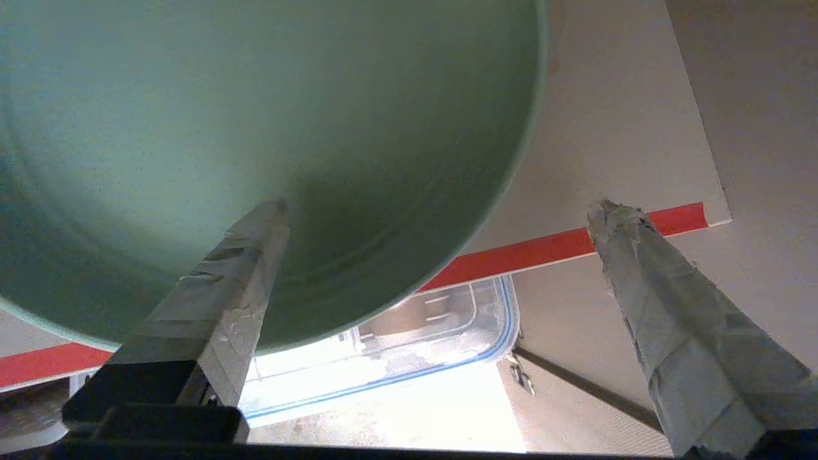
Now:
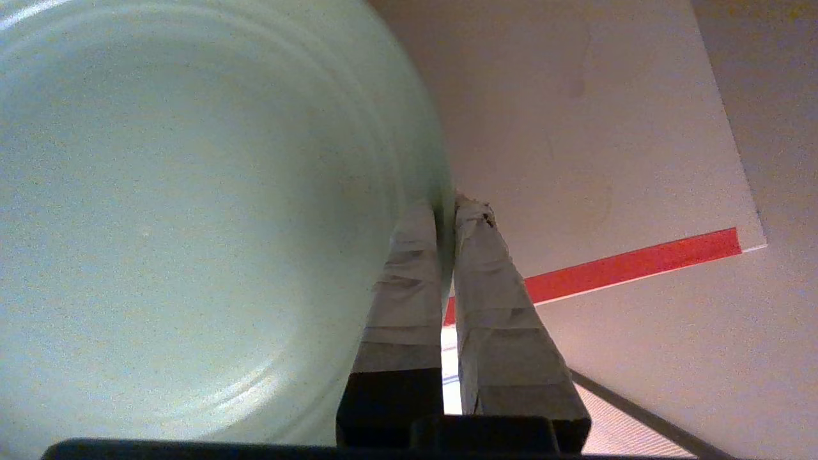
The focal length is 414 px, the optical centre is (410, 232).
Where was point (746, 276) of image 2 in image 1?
[714, 250]
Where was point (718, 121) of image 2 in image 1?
[687, 101]
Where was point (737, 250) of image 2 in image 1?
[704, 224]
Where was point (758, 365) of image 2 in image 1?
hidden
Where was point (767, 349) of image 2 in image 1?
hidden
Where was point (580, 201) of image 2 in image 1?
[557, 173]
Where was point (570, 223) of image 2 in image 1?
[547, 194]
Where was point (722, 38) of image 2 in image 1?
[690, 23]
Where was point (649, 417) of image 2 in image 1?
[626, 400]
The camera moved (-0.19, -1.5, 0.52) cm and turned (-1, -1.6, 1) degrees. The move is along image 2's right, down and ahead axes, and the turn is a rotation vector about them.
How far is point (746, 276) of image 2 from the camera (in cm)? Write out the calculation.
Same point in image 1: (714, 250)
Lens distortion: small
With the camera's turn undone = (714, 250) rotated by (1, 1.6, -1) degrees = (732, 238)
Disparity in y = 238 - 276 = -38 px
Pixels from centre = 238 - 232 = 6 px
Depth = (focal length * move down - pixels from centre * move ahead) / disparity = (414 * (-1.5) - 6 * 0.52) / (-38) = (-621 - 3.12) / (-38) = -624.12 / (-38) = 16.4 cm
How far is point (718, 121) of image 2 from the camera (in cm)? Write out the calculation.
Same point in image 1: (687, 101)
Lens distortion: small
With the camera's turn undone = (687, 101) rotated by (1, 1.6, -1) degrees = (703, 85)
Disparity in y = 85 - 121 = -36 px
Pixels from centre = 85 - 232 = -147 px
Depth = (focal length * move down - pixels from centre * move ahead) / disparity = (414 * (-1.5) - (-147) * 0.52) / (-36) = (-621 - (-76.44)) / (-36) = -544.56 / (-36) = 15.1 cm
